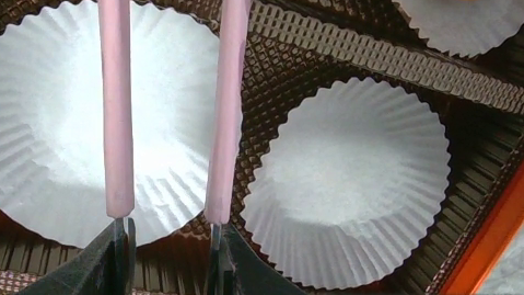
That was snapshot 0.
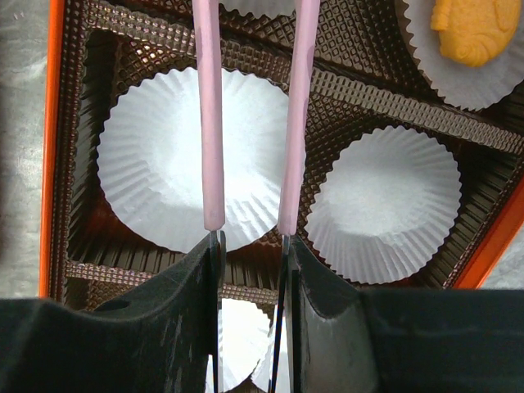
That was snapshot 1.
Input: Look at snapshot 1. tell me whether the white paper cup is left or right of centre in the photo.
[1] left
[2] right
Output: [2] right
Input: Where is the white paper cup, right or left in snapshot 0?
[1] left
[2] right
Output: [2] right
